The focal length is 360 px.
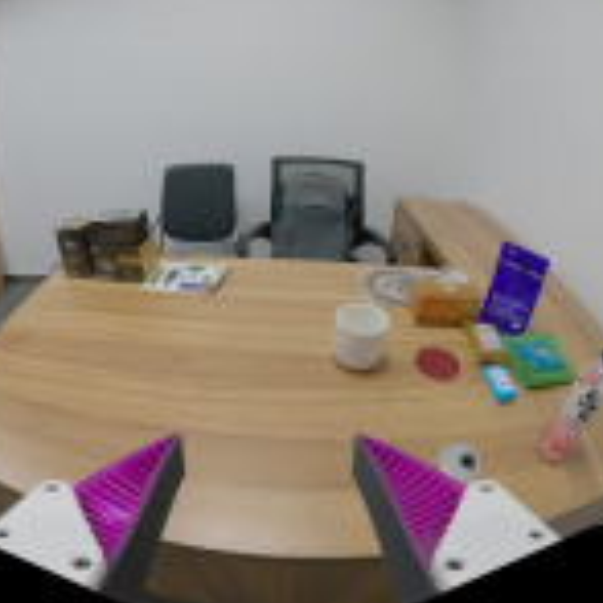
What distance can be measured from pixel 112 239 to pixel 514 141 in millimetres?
1565

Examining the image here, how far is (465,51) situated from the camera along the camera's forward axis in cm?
145.8

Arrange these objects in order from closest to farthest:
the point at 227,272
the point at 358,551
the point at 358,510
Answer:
1. the point at 358,551
2. the point at 358,510
3. the point at 227,272

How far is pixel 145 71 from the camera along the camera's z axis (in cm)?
150.5

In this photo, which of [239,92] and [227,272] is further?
[239,92]

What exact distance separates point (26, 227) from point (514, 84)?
2.986 metres

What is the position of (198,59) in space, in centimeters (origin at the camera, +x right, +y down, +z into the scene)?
(-50.5, -127.3, 150.5)

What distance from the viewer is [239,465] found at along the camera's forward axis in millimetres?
441

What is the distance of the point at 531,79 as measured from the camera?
0.998 metres

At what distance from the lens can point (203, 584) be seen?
48.9 centimetres

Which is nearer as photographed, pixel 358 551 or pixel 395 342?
pixel 358 551

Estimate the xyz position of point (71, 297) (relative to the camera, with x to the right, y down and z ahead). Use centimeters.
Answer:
(-56.7, -1.2, 76.1)

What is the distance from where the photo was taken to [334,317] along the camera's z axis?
748 mm

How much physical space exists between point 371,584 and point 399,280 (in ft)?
2.319

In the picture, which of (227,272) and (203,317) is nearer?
(203,317)

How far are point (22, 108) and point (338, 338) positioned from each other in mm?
2390

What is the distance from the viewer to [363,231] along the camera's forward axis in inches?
61.85

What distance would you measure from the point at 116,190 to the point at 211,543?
2034 mm

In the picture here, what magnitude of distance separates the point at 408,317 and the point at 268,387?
0.360 meters

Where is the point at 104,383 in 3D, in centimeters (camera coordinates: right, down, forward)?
(-33.6, 14.1, 54.0)

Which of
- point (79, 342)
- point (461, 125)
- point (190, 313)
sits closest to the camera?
point (79, 342)

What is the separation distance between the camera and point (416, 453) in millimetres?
469

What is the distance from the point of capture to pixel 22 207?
1828mm
